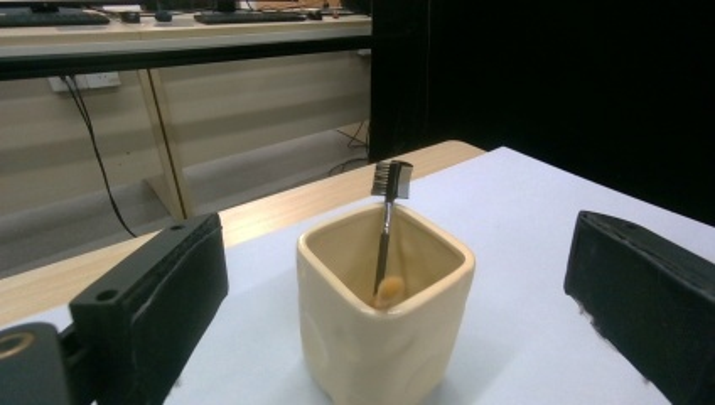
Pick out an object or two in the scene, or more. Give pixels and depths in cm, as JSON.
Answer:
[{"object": "brush", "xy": [392, 179], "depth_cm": 23.7}]

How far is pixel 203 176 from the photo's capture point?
5.628ft

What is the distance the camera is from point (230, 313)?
0.981 feet

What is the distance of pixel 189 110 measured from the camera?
52.25 inches

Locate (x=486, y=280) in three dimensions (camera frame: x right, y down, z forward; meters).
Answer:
(0.123, 0.075, 0.345)

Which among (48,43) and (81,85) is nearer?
(48,43)

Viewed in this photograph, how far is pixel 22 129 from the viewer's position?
1024 millimetres

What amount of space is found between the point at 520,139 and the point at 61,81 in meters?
1.39

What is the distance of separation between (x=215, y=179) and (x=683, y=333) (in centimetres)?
181.5

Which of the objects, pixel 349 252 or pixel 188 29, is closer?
pixel 349 252

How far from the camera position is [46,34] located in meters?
0.97

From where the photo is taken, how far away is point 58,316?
288 millimetres

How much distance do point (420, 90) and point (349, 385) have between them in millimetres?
1390

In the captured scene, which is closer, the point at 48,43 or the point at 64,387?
the point at 64,387

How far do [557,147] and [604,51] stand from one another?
11.00 inches

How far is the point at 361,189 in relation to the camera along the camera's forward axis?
0.52 metres

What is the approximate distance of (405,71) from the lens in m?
1.38

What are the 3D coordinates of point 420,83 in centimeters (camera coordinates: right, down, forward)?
(25.2, -46.6, 143.6)
